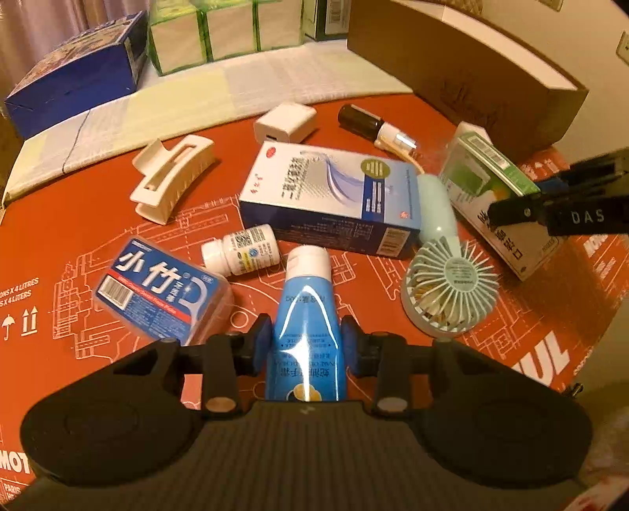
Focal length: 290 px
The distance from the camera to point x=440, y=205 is 199 mm.
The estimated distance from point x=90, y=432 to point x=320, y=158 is 201 mm.
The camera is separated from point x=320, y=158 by 204 mm.
